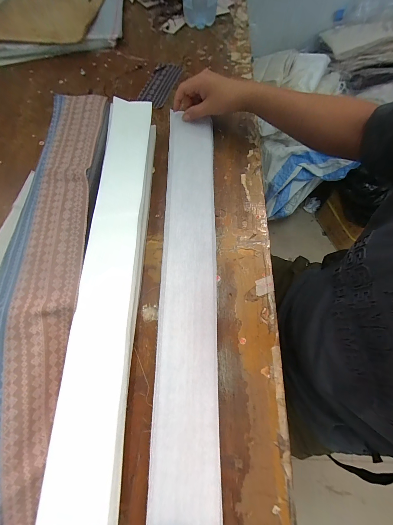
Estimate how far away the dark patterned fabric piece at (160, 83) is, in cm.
52.8
